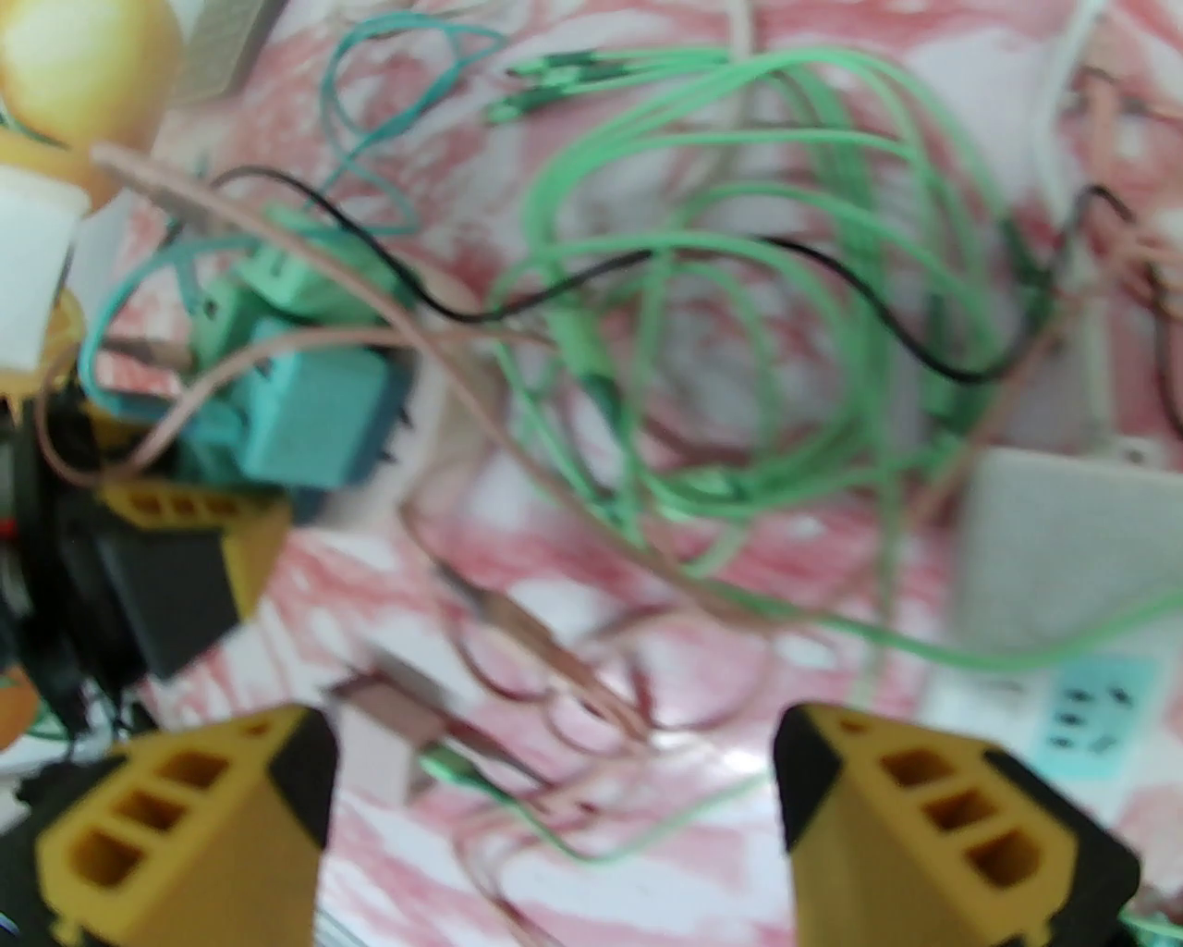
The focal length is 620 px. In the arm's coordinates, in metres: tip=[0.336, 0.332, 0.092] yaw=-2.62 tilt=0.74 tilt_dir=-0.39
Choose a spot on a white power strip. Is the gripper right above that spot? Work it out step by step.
White power strip: pixel (1063, 574)
Going straight down, the gripper lands at: (716, 640)
Gap right in the picture ≈ 0.095 m
Gap up in the picture ≈ 0.020 m
Picture right, in the arm's axes = (cos(yaw), sin(yaw)) = (cos(-2.62), sin(-2.62)) = (-0.867, -0.498)
Picture up, in the arm's axes = (-sin(yaw), cos(yaw)) = (0.498, -0.867)
Move = gap right × picture right + gap up × picture up = 0.095 × (-0.867, -0.498) + 0.020 × (0.498, -0.867) = (-0.072, -0.065) m
New position = tip + move = (0.336, 0.332) + (-0.072, -0.065) = (0.264, 0.267) m
Distance to move = √((-0.072)² + (-0.065)²) = 0.097 m
Lined up (within 0.02 m)? 0.097 ≥ 0.02, so no
